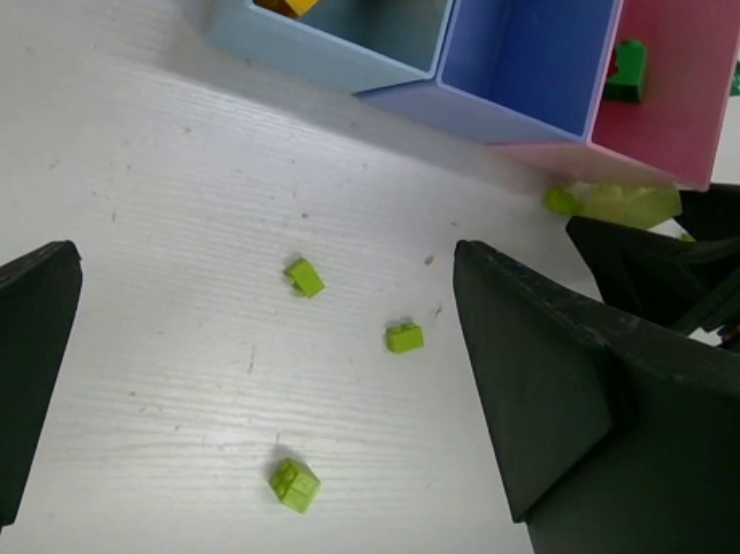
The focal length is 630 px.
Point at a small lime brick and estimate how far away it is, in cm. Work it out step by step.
Location: (294, 483)
Opposite edges: (274, 473), (314, 496)
Size in pixels = √((314 - 274)² + (496 - 473)²) = 46 px
Physical size ≈ 2.1 cm
Distance from the camera = focal length · physical size / size in pixels = 630 · 2.1 / 46 = 28.8 cm
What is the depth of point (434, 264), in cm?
31.6
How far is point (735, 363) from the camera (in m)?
0.075
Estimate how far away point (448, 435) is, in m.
0.323
